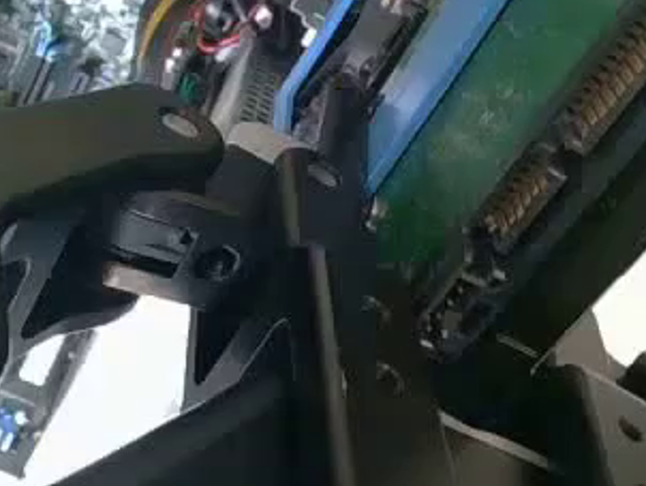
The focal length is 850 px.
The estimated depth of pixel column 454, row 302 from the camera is 10.9 cm.
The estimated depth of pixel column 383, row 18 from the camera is 16.4 cm.
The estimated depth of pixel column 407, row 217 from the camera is 12.2 cm.
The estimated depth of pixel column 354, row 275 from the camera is 9.6 cm.
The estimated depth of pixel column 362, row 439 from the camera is 7.4 cm.
